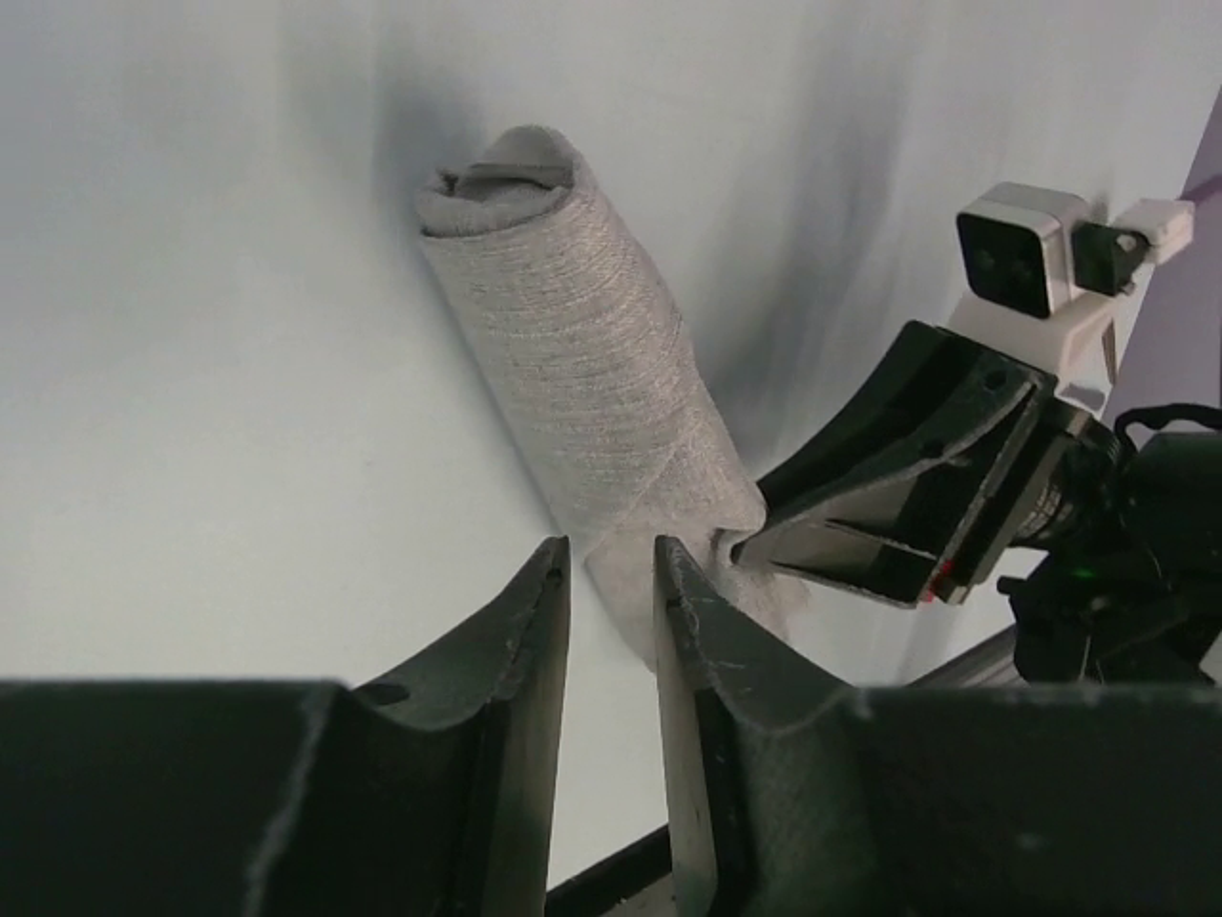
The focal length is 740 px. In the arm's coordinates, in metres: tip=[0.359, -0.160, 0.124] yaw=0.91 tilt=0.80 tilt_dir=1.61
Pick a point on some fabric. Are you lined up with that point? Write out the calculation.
Fabric: pixel (562, 304)
Going straight down, the gripper lands at: (391, 403)
Error right in the image ~ 0.033 m
Error up in the image ~ 0.034 m
Image right, in the arm's axes = (cos(yaw), sin(yaw)) = (cos(0.91), sin(0.91)) = (0.614, 0.790)
Image up, in the arm's axes = (-sin(yaw), cos(yaw)) = (-0.790, 0.614)
Move = error right * image right + error up * image up = 0.033 * (0.614, 0.790) + 0.034 * (-0.790, 0.614) = (-0.007, 0.047) m
Target = tip + move = (0.359, -0.160) + (-0.007, 0.047) = (0.352, -0.113) m
Distance to move = sqrt((-0.007)**2 + 0.047**2) = 0.048 m
Lined up (within 0.02 m)? 0.048 >= 0.02, so no
